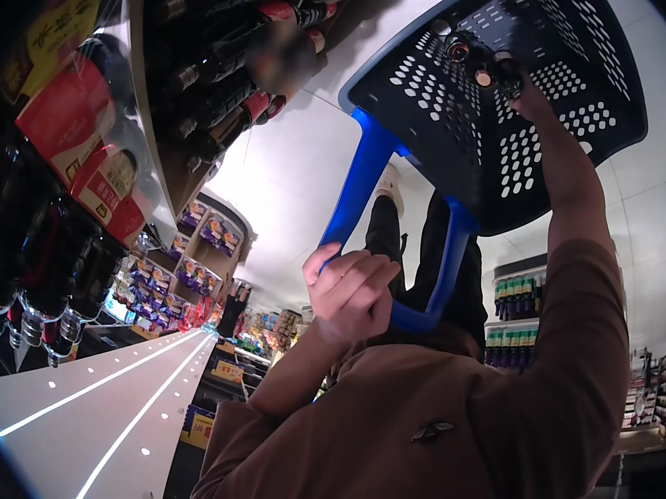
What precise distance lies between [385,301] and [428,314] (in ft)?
0.378

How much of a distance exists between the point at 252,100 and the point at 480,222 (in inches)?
20.89

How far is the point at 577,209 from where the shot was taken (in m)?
0.180

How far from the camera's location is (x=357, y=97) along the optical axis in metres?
0.306

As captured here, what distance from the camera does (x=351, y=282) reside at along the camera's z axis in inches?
9.87

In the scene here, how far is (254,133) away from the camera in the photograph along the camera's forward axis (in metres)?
1.403

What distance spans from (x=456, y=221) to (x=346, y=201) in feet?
0.721

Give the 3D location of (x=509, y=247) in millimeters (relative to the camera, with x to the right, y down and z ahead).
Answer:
(1180, -21, 1428)

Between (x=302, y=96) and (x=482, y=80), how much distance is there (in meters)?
0.860

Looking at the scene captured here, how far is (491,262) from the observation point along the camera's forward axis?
68.74 inches

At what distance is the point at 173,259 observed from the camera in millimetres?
2406

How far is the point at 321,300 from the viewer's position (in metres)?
0.262

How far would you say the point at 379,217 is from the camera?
1.024m

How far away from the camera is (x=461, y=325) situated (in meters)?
0.446

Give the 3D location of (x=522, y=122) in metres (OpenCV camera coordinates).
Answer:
(0.455, -0.317, 0.438)

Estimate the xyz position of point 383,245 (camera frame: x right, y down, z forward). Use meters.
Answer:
(0.166, -0.014, 0.837)
